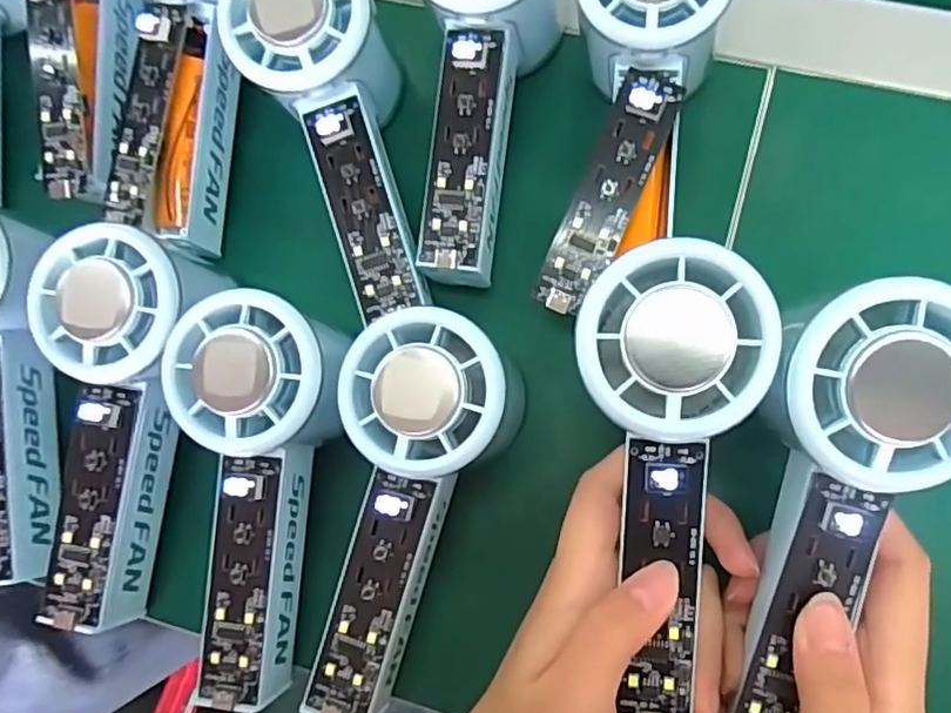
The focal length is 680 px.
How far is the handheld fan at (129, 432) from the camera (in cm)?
26.0
